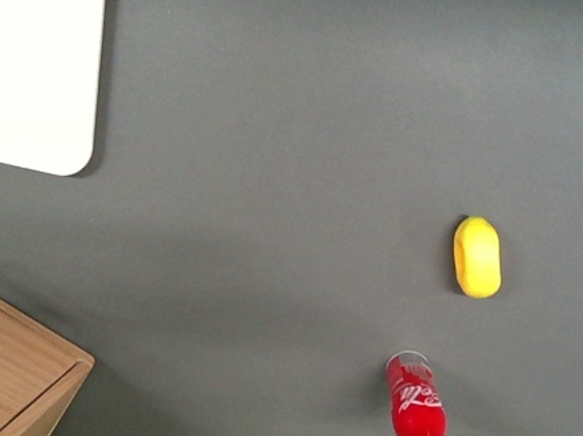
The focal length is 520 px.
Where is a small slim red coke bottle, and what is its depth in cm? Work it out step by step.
Pixel: (418, 409)
Endpoints: (394, 425), (444, 412)
Span in pixels = √((444 − 394)² + (425 − 412)²) = 52 px
True span ≈ 4.9 cm
Depth = focal length × true span / span in pixels = 520 × 4.9 / 52 = 49.0 cm
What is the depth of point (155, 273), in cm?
58.0
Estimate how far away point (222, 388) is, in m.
0.622
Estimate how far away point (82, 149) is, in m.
0.536
